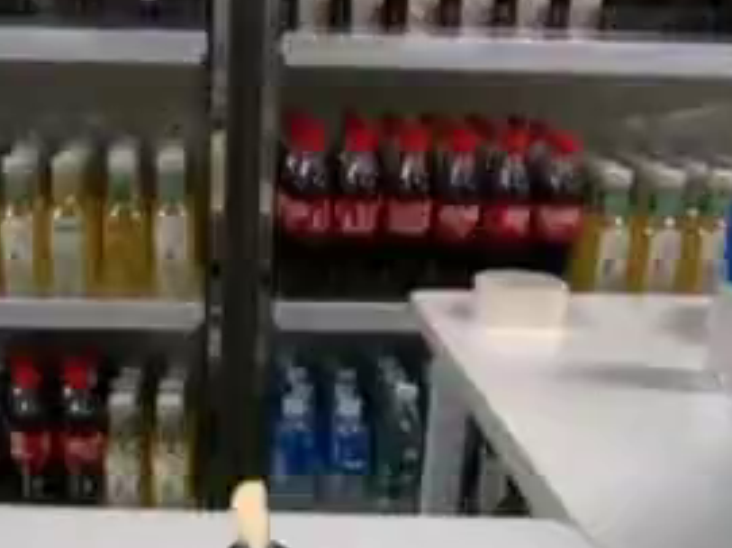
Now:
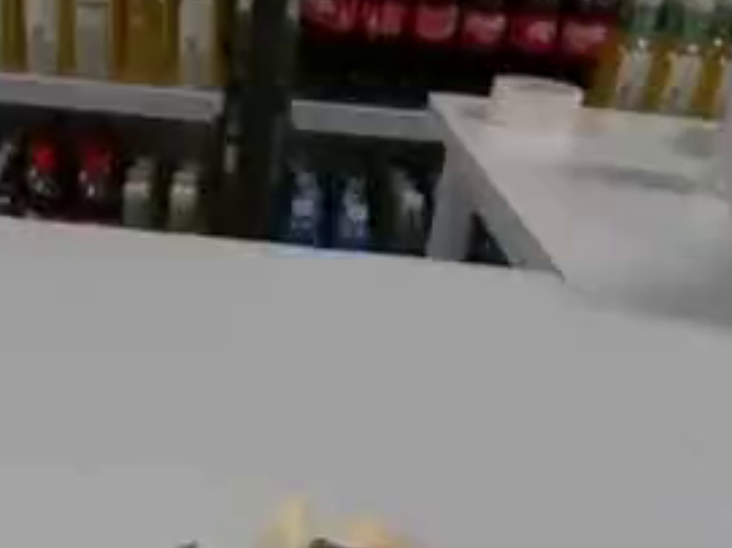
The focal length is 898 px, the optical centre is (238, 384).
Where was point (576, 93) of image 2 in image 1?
[559, 284]
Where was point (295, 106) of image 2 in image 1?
[277, 308]
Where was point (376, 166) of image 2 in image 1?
[366, 352]
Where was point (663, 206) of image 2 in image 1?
[666, 410]
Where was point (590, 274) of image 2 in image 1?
[599, 512]
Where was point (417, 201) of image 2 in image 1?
[410, 391]
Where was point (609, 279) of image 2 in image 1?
[621, 518]
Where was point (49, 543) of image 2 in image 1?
out of view
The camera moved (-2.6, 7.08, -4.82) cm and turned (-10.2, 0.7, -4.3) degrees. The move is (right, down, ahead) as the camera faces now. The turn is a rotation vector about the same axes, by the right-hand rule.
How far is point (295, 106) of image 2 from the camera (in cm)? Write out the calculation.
In image 1: (277, 308)
Lens distortion: small
Corrected for the turn = (277, 308) rotated by (10.2, -0.7, 4.3) degrees = (279, 146)
Parallax in y = 146 - 106 = 40 px
Pixels from centre = 146 - 384 = -238 px
Depth = (focal length · move down - pixels from centre · move ahead) / parallax = (898 · 7.08 - (-238) · (-4.82)) / 40 = (6357.84 - 1147.16) / 40 = 5210.68 / 40 = 130.3 cm
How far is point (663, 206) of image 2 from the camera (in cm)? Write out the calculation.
In image 1: (666, 410)
Lens distortion: small
Corrected for the turn = (666, 410) rotated by (10.2, -0.7, 4.3) degrees = (659, 282)
Parallax in y = 282 - 206 = 76 px
Pixels from centre = 282 - 384 = -102 px
Depth = (focal length · move down - pixels from centre · move ahead) / parallax = (898 · 7.08 - (-102) · (-4.82)) / 76 = (6357.84 - 491.64) / 76 = 5866.2 / 76 = 77.2 cm
